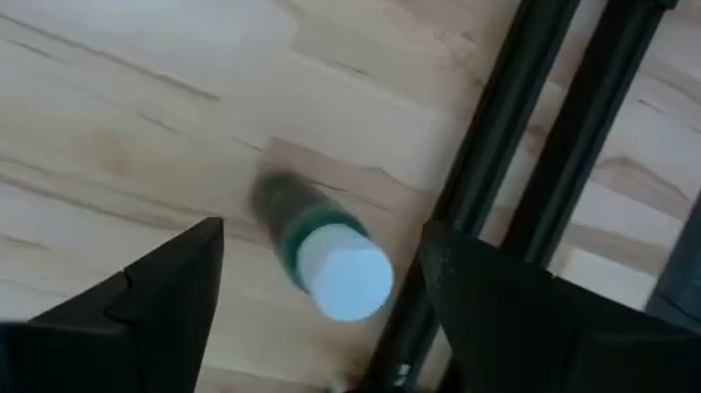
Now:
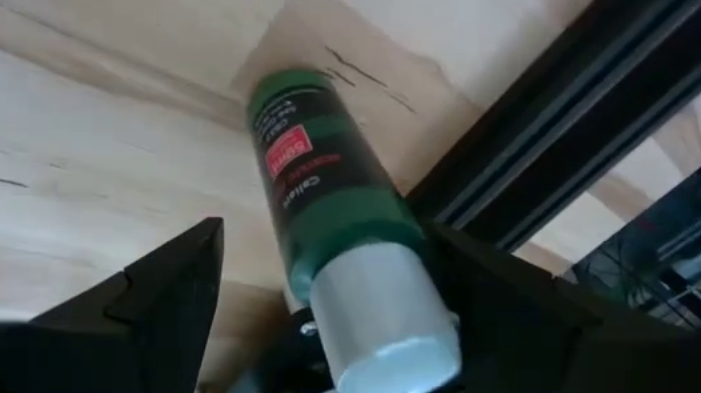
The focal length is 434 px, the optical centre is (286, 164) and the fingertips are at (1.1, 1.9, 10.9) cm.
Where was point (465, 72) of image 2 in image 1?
[409, 173]
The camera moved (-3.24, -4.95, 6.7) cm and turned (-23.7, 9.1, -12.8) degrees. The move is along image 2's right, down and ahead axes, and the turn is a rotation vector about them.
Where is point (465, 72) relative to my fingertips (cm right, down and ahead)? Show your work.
Match in image 1: (409, 173)
Lens distortion: small
Without the rotation = (409, 173) rotated by (23.7, -9.1, 12.8) degrees = (358, 10)
Parallax in x = 358 - 465 = -107 px
Pixels from centre = 358 - 286 = 72 px
Depth = (focal length · move right - pixels from centre · move ahead) / parallax = (434 · (-3.24) - 72 · 6.7) / (-107) = (-1406.16 - 482.4) / (-107) = -1888.56 / (-107) = 17.7 cm
Right of the camera = (x - centre x) · depth / focal length = (465 - 286) · 17.7 / 434 = 7.3 cm
Down from the camera = (y - centre y) · depth / focal length = (72 - 164) · 17.7 / 434 = -3.8 cm
From the fingertips = (right, down, depth) - fingertips = (7.3, -3.8, 17.7) - (1.1, 1.9, 10.9) = (6.2, -5.7, 6.8) cm
Between the fingers? no
